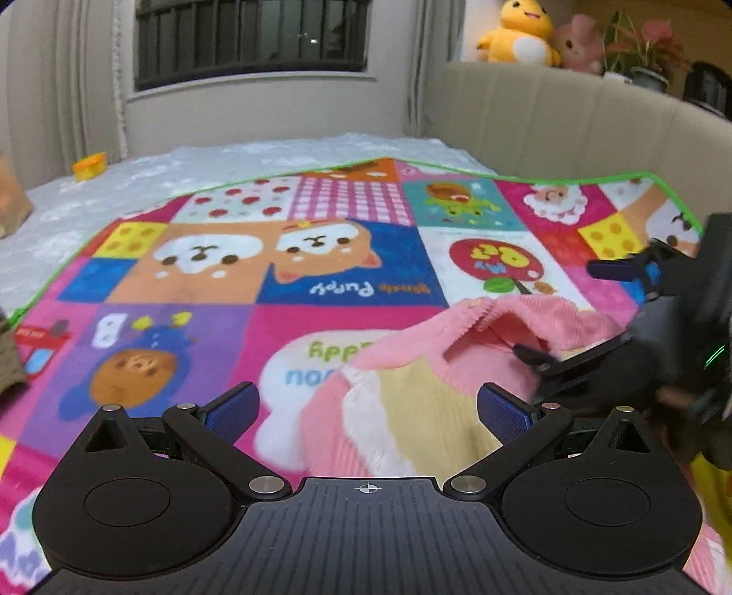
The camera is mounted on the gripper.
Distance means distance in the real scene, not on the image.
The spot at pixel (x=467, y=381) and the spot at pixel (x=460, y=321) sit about 4.6 centimeters from each other.
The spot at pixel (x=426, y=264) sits 40.5 centimeters from the camera.
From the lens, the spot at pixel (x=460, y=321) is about 25.1 centimeters away.
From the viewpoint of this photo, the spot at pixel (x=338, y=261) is 39.3 centimeters away.
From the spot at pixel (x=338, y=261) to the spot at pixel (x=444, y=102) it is 101.1 centimeters.
